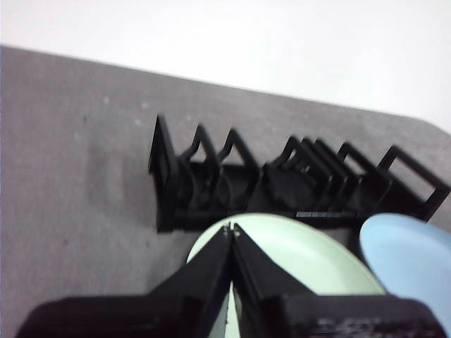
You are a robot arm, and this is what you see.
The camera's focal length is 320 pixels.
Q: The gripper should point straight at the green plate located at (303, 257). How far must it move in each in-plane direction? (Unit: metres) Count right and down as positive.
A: 0.082, 0.148
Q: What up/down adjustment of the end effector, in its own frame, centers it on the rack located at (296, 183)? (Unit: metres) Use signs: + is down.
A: 0.103
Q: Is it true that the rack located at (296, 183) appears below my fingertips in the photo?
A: no
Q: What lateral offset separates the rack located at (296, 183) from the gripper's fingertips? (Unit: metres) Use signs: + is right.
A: 0.091
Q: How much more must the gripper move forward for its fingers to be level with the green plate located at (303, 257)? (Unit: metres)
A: 0.190
